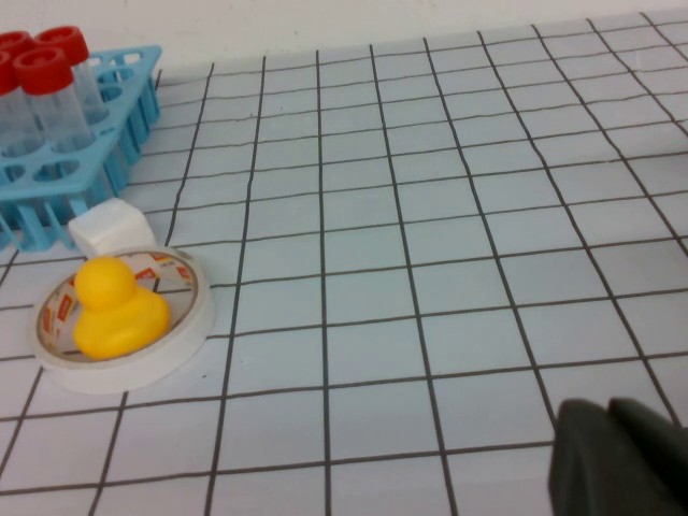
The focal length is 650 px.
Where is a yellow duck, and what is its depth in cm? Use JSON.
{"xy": [125, 316], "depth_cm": 29.7}
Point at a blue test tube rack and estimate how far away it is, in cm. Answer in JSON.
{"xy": [48, 187], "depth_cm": 33.8}
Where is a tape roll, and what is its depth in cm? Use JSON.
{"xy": [166, 266], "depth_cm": 33.9}
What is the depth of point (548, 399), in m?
0.270
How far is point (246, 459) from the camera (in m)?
0.261
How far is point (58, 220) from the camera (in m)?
0.366
